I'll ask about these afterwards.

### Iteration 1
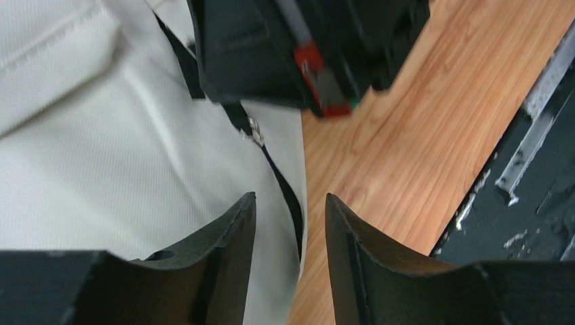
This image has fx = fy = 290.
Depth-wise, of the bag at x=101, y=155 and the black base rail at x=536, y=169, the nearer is the bag.
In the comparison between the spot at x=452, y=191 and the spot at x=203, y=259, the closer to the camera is the spot at x=203, y=259.

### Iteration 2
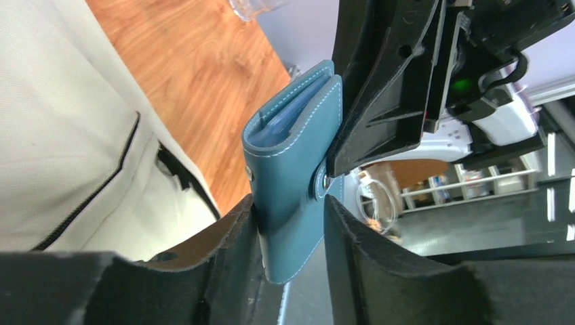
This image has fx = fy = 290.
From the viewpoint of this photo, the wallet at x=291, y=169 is 11.9 centimetres away.
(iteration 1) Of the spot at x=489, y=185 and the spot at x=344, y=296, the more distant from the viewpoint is the spot at x=489, y=185.
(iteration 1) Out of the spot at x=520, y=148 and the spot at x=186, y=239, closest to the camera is the spot at x=186, y=239.
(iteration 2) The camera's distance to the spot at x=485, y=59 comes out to 26.2 centimetres.
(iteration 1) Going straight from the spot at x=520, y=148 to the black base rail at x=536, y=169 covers 1.6 centimetres.
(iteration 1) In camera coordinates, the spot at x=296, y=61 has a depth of 6.9 centimetres.
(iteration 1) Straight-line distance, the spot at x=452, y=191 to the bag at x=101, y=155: 20.0 centimetres.
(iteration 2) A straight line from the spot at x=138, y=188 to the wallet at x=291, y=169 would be 13.2 centimetres long.
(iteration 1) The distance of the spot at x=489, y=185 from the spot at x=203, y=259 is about 18.6 centimetres.
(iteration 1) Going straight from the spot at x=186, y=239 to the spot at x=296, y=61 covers 6.1 centimetres.
